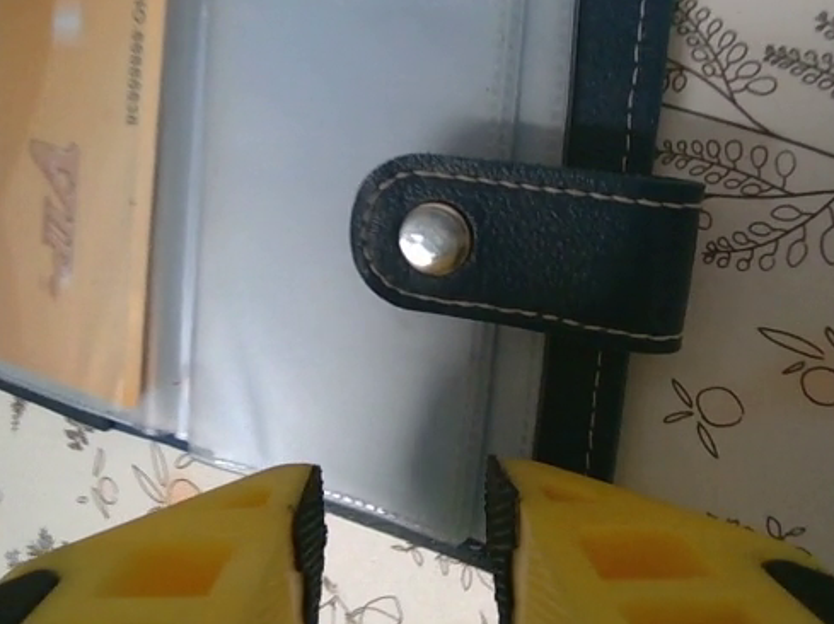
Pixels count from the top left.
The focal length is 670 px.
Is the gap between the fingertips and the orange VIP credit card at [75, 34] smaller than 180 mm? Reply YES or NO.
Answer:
YES
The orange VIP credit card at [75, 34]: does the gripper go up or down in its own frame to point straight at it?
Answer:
up
